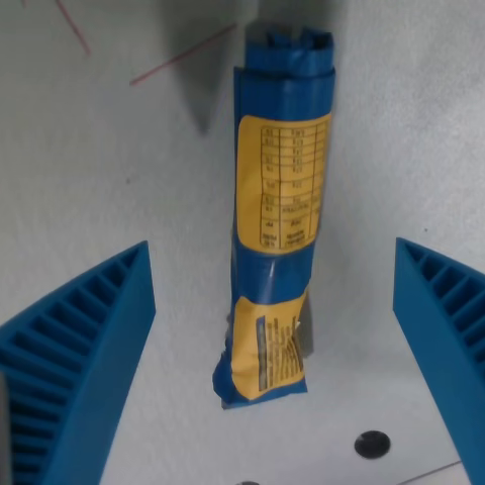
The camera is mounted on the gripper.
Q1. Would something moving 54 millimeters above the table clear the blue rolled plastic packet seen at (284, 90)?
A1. yes

